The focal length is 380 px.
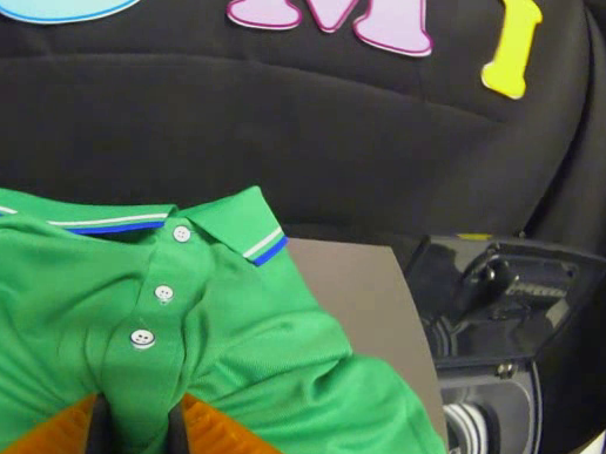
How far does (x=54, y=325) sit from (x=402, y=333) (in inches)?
7.49

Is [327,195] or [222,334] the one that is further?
[327,195]

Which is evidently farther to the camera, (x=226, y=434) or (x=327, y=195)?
(x=327, y=195)

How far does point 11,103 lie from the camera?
0.468 metres

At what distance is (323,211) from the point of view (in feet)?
2.690

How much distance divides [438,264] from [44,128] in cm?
100.7

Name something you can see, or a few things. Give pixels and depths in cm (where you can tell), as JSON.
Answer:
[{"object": "washing machine", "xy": [489, 431]}, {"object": "green polo shirt", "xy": [36, 354], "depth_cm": 11.7}, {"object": "grey table", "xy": [361, 284], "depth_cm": 24.3}]

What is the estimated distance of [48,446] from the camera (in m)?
0.074

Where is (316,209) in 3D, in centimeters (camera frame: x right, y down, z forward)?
(3.0, -4.2, 81.3)

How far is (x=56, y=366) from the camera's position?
11.8 centimetres

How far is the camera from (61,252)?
0.482 ft

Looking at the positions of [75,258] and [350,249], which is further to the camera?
[350,249]

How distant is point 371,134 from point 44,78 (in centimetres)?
60.9

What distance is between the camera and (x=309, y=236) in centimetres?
85.9

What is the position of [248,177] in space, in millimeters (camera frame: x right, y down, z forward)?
(-102, -108, 718)

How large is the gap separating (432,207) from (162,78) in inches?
26.93

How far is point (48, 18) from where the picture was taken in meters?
0.404

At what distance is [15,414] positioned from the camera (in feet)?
0.310
